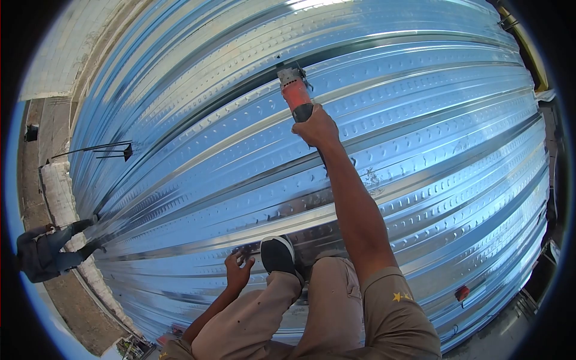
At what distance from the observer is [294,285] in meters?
0.496

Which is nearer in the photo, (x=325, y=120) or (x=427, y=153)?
(x=325, y=120)

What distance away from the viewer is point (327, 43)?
499 mm

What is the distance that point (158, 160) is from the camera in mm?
739

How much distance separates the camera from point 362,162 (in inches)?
20.52

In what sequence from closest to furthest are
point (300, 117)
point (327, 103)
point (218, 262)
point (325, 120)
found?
point (325, 120), point (300, 117), point (327, 103), point (218, 262)

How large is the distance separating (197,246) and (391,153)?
2.767 feet

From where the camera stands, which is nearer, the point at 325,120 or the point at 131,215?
the point at 325,120

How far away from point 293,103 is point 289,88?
2.01 inches

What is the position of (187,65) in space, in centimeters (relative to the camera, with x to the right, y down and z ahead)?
(-48.0, -57.3, 65.8)

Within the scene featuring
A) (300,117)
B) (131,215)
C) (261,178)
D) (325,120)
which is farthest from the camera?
(131,215)

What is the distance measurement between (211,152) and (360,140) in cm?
48.4

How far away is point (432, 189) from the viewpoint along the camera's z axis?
17.13 inches

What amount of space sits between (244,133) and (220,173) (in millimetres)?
151

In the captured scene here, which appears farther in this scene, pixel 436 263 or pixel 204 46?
pixel 204 46

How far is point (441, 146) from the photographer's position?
1.440ft

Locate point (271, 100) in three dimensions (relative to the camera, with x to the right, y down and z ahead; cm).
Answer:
(-5.0, -26.9, 55.5)

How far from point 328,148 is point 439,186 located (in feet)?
1.325

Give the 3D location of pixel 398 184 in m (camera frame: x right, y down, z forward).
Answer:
(0.352, 0.004, 0.504)

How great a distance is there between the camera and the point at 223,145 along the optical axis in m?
0.578

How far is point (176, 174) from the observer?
0.638 metres

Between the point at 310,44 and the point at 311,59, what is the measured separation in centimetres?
5.8

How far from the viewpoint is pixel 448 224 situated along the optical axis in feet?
1.520
